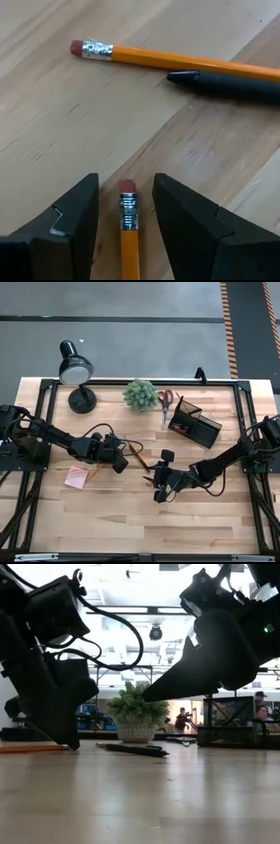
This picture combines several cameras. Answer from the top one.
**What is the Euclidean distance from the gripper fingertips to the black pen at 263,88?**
2.8in

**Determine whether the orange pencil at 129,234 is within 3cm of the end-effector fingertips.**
yes

